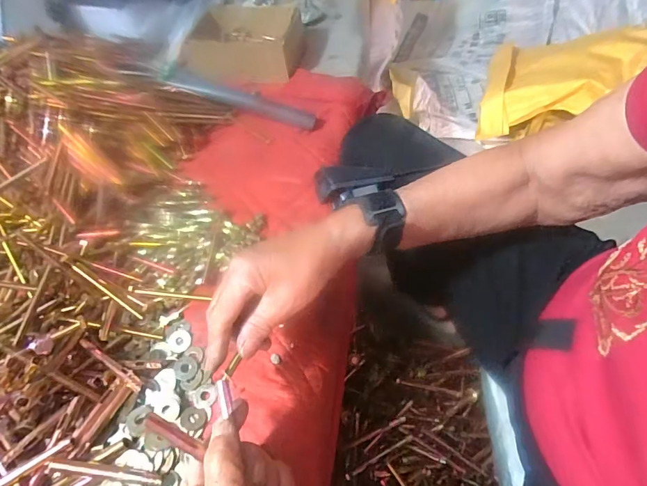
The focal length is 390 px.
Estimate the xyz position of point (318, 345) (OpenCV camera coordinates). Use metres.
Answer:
(-0.005, 0.104, 0.396)

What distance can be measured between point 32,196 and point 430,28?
1.480 m

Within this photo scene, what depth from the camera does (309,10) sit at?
2.561 ft

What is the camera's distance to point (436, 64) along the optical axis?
133.7cm

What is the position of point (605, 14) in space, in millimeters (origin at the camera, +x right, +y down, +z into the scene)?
(955, -774, 1319)

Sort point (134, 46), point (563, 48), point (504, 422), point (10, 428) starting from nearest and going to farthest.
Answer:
point (10, 428) → point (504, 422) → point (134, 46) → point (563, 48)

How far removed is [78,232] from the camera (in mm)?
466

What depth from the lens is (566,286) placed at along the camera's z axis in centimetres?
37.7

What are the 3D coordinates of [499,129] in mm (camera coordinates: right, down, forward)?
(485, -314, 1075)

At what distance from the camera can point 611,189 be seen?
0.985 feet

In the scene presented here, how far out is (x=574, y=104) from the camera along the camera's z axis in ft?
3.292

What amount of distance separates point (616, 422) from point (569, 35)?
154.8 centimetres

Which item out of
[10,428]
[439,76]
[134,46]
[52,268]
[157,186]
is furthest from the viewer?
[439,76]

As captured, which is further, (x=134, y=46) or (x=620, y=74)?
(x=620, y=74)

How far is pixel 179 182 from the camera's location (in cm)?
54.8

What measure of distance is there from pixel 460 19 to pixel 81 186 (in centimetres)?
150.8

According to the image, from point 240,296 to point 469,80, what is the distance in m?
1.275

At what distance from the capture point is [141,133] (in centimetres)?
55.9

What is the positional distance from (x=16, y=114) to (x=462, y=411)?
84.5 cm

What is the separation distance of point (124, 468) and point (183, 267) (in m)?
0.205

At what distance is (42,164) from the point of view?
1.647 ft

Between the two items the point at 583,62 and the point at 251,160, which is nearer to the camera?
the point at 251,160
